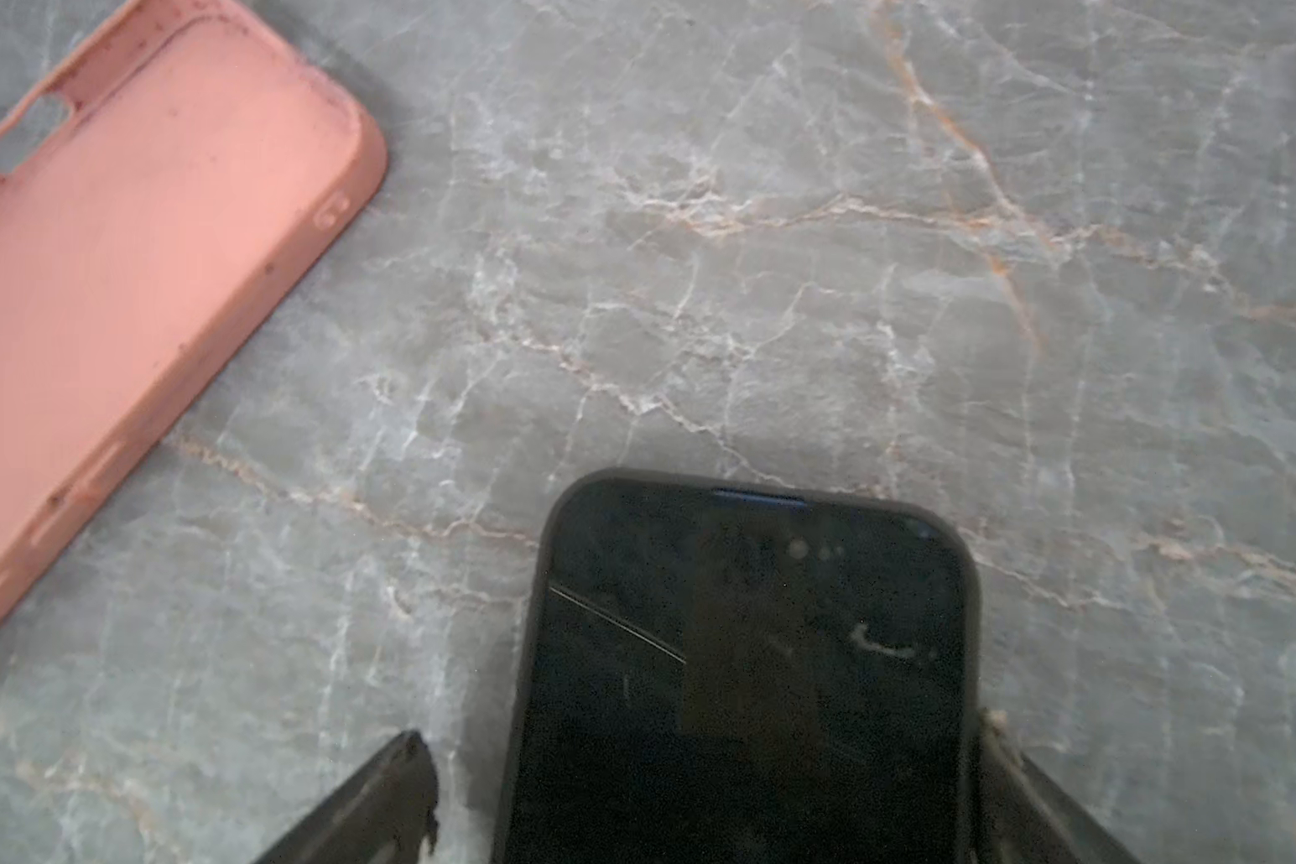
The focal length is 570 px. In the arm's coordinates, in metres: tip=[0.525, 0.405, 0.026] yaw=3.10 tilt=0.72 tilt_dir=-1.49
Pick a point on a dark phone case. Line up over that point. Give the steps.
Dark phone case: pixel (963, 819)
Spot straight below the gripper: (684, 765)
Gap right in the picture ≈ 0.043 m
Gap up in the picture ≈ -0.006 m
Picture right, in the arm's axes = (cos(yaw), sin(yaw)) = (cos(3.10), sin(3.10)) = (-0.999, 0.042)
Picture up, in the arm's axes = (-sin(yaw), cos(yaw)) = (-0.042, -0.999)
Move = gap right × picture right + gap up × picture up = 0.043 × (-0.999, 0.042) + (-0.006) × (-0.042, -0.999) = (-0.043, 0.008) m
Goal = tip + move = (0.525, 0.405) + (-0.043, 0.008) = (0.482, 0.413) m
Distance to move = √((-0.043)² + 0.008²) = 0.044 m
Lined up to begin with (within 0.02 m)? 0.044 ≥ 0.02, so no
